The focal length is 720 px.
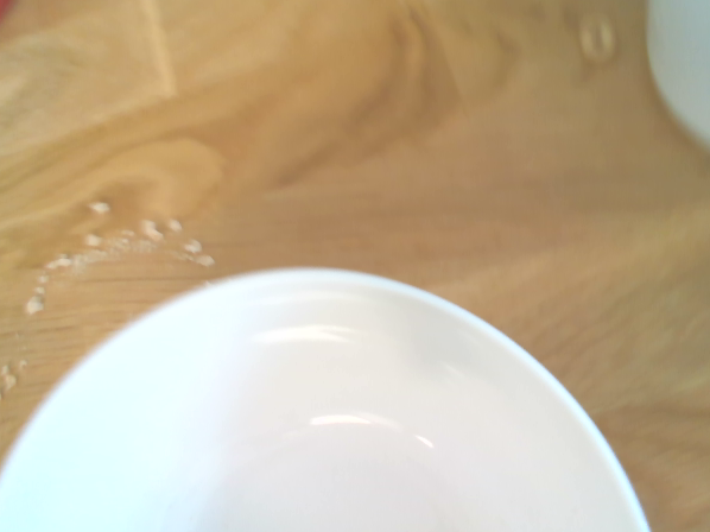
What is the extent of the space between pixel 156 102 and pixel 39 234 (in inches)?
2.53

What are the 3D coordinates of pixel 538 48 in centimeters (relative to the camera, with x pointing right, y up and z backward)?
(6.2, 7.3, -24.3)

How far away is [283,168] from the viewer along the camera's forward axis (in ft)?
0.824

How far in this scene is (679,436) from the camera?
0.672ft

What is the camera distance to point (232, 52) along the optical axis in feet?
0.880

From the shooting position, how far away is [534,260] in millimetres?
225

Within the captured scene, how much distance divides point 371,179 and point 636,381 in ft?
0.341

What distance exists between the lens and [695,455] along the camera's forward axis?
203 millimetres

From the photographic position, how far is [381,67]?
25.4 centimetres

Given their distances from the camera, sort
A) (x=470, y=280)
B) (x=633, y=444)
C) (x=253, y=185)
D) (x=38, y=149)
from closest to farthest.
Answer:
(x=633, y=444) < (x=470, y=280) < (x=253, y=185) < (x=38, y=149)

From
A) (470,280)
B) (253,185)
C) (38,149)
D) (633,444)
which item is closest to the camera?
(633,444)

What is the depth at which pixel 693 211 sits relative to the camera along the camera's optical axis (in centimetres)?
21.9

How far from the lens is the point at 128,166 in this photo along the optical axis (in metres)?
0.264

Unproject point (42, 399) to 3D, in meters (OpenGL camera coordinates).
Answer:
(-0.105, -0.045, -0.245)

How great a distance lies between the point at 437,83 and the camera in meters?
0.247

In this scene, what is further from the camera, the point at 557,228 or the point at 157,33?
the point at 157,33

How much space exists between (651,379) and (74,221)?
0.658ft

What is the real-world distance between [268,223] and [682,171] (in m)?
0.133

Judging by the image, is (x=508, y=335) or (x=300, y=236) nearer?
(x=508, y=335)

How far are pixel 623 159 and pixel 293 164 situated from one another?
0.108 m

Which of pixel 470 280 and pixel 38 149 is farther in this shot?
pixel 38 149

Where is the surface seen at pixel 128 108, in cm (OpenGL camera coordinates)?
(-8.5, 5.9, -27.1)

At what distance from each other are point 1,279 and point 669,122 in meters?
0.234
